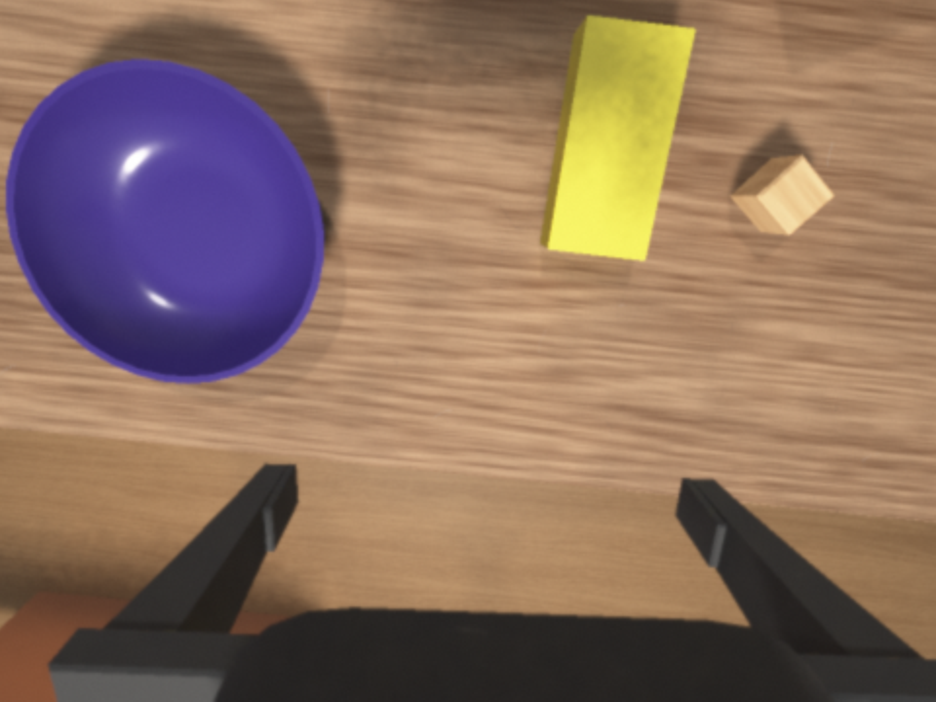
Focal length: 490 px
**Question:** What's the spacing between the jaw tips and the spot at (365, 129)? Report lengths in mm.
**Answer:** roughly 153 mm

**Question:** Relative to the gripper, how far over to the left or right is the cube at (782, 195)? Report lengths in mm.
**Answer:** 116 mm to the right

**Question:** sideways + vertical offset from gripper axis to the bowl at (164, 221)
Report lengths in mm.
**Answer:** 131 mm to the left and 53 mm up

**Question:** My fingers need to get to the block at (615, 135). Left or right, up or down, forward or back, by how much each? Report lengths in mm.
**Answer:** 51 mm to the right, 86 mm up and 94 mm forward

